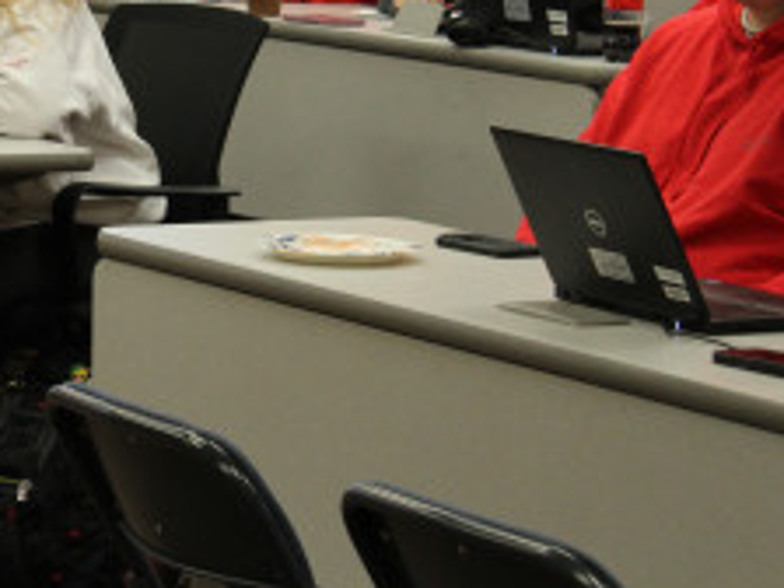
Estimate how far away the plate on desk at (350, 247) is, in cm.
511.1
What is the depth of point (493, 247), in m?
5.298
